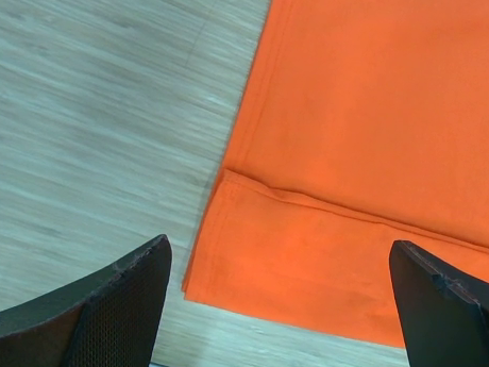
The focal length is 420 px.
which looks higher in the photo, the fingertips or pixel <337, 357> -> the fingertips
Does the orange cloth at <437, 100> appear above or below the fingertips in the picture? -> above
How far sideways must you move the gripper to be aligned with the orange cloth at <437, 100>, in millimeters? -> right by 126 mm
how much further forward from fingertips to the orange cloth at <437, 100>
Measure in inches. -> 8.0 in
